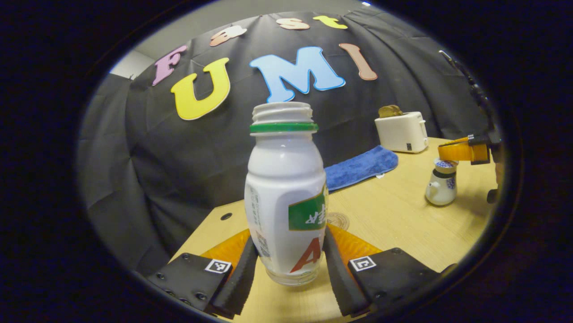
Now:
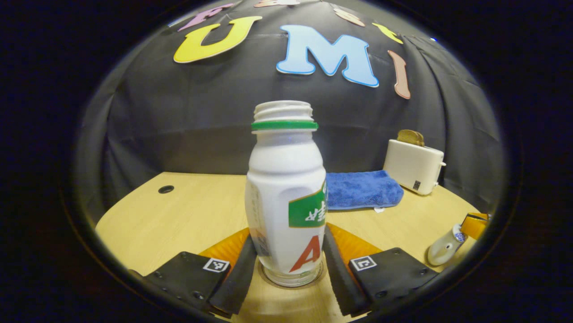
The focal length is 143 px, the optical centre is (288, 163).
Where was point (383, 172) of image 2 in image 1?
[379, 147]
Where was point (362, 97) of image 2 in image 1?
[338, 97]
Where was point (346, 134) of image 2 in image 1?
[339, 131]
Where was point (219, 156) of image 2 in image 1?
hidden
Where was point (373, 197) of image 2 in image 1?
[371, 168]
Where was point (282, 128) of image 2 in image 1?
moved
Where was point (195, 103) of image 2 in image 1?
[222, 147]
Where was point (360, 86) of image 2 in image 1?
[332, 90]
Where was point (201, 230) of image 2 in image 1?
hidden
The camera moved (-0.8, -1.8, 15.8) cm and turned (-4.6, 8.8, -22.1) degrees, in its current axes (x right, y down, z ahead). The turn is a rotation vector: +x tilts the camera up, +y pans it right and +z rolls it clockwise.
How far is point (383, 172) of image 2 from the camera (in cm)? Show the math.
Same point in image 1: (379, 147)
Lens distortion: too large to triangulate
Depth by eye ≈ 40.3 cm
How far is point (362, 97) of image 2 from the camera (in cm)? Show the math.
Same point in image 1: (338, 97)
Lens distortion: too large to triangulate
Depth by eye ≈ 40.0 cm
